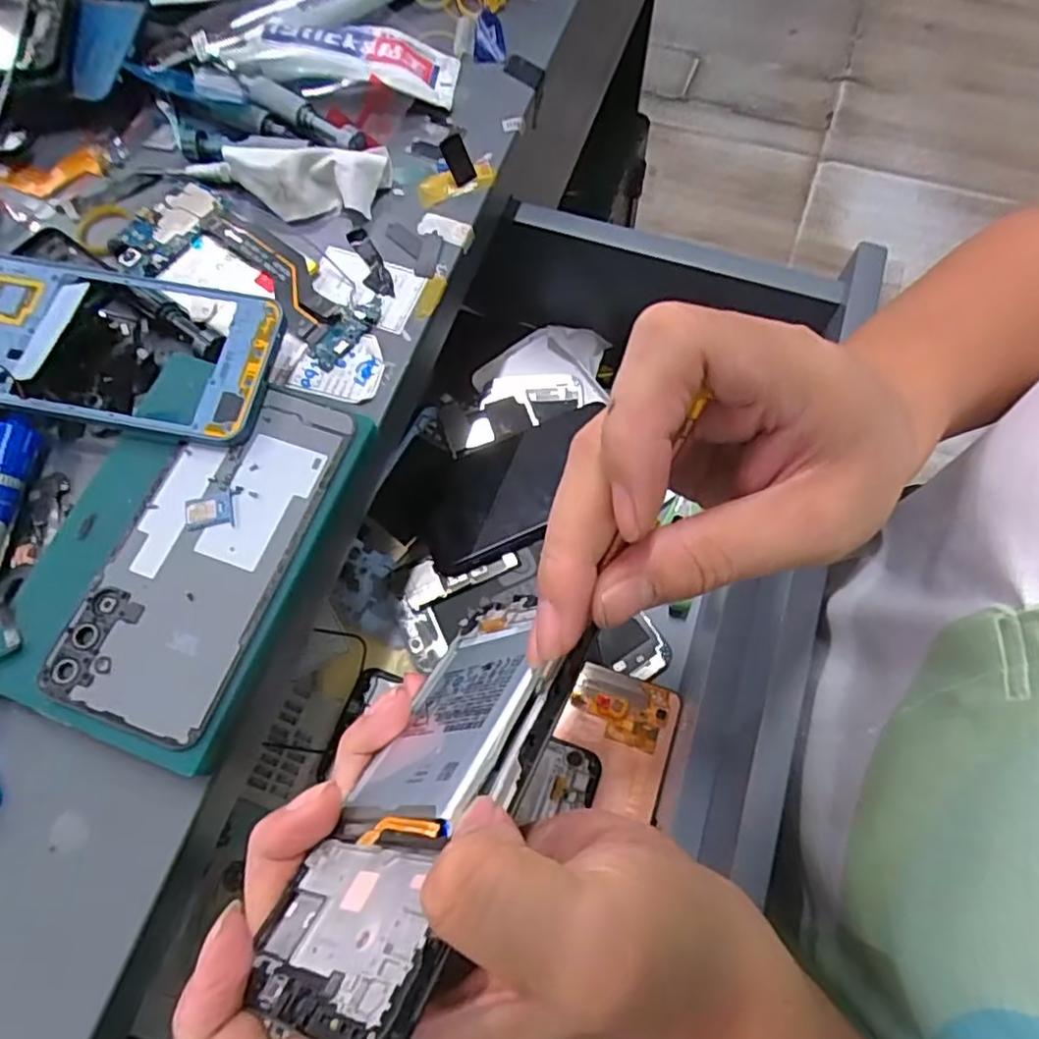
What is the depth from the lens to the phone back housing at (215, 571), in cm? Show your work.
Opposite edges: (282, 393), (112, 721)
Real size parallel to the image plane ~ 15.9 cm
Size in pixels = sqrt((282 - 112)**2 + (721 - 393)**2) = 369 px
Focal length ~ 670 px
Distance from the camera = focal length * real size / size in pixels = 670 * 15.9 / 369 = 28.9 cm
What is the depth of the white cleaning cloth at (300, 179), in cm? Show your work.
Opposite edges: (184, 173), (391, 176)
Real size parallel to the image plane ~ 11.5 cm
Size in pixels = sqrt((391 - 184)**2 + (176 - 173)**2) = 207 px
Distance from the camera = focal length * real size / size in pixels = 670 * 11.5 / 207 = 37.2 cm
